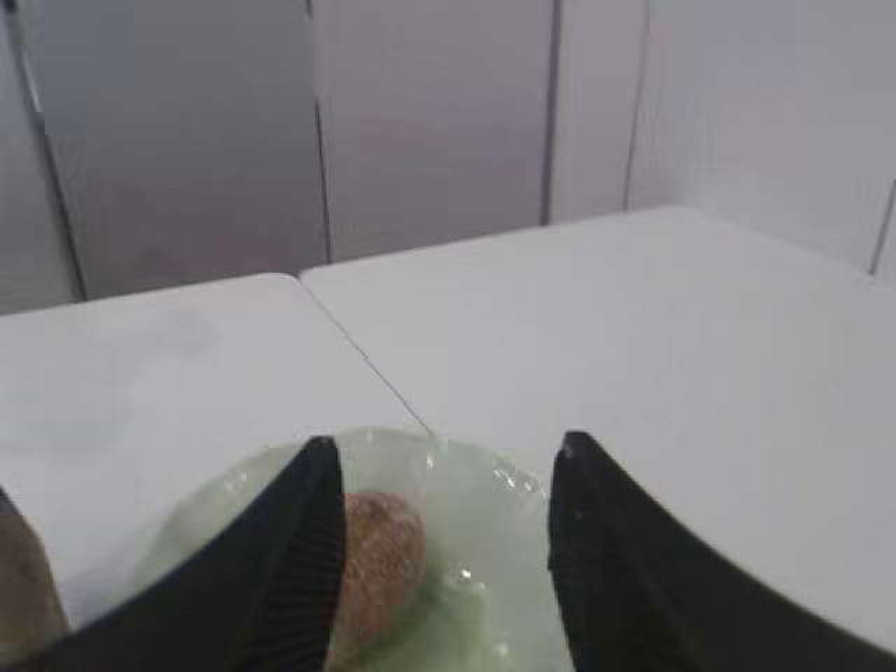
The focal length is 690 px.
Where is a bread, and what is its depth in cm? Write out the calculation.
Pixel: (384, 531)
Edges: (373, 642), (390, 495)
Size in pixels = √((390 - 373)² + (642 - 495)²) = 148 px
Physical size ≈ 6.9 cm
Depth = focal length × physical size / size in pixels = 690 × 6.9 / 148 = 32.2 cm
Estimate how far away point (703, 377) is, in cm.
58.7
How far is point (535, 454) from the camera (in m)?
0.49
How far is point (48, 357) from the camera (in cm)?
59.1
